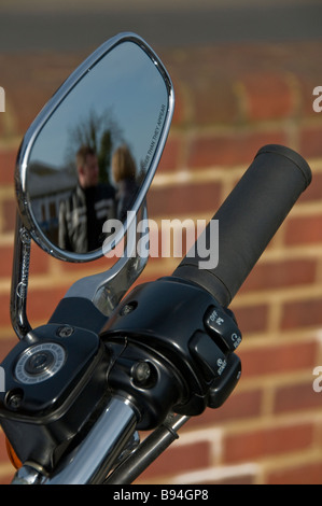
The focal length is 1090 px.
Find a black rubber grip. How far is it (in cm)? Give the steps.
Location: (248, 222)
Endpoints: (203, 286), (293, 151)
Size in the image = √((293 − 203)² + (286 − 151)²) = 162 px
Real size ≈ 10.4 cm
Distance from the camera = focal length × real size / size in the image = 1090 × 10.4 / 162 = 70.0 cm
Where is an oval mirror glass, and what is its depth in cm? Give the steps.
Location: (94, 149)
Endpoints: (51, 252), (143, 41)
Size in the image = √((143 − 51)² + (252 − 41)²) = 230 px
Real size ≈ 13.7 cm
Distance from the camera = focal length × real size / size in the image = 1090 × 13.7 / 230 = 64.9 cm
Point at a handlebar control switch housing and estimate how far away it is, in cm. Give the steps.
Location: (172, 349)
Endpoints: (154, 282), (191, 415)
Size in the image = √((191 − 154)² + (415 − 282)²) = 138 px
Real size ≈ 7.8 cm
Distance from the camera = focal length × real size / size in the image = 1090 × 7.8 / 138 = 61.6 cm
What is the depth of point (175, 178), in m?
1.005
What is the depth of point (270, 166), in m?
0.699
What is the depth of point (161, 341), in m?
0.608
